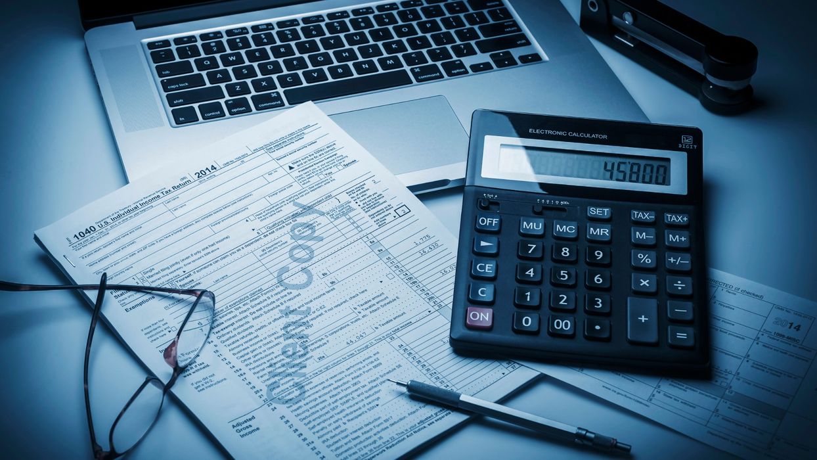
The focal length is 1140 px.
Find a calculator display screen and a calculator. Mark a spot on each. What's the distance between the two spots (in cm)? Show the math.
Calculator display screen: pixel (584, 165), depth ≈ 72.6 cm
Calculator: pixel (582, 242), depth ≈ 69.5 cm
Offset across the image ≈ 4.9 cm
Depth offset = 72.6 - 69.5 = 3.1 cm
Total distance = √(offset across the image² + depth offset²) = √(4.9² + 3.1²) = 5.8 cm
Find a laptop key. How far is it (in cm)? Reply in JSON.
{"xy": [349, 86], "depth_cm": 80.4}
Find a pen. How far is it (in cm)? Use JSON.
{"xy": [512, 416], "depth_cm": 64.0}
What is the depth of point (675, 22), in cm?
78.4
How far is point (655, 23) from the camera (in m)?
0.79
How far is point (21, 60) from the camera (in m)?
0.84
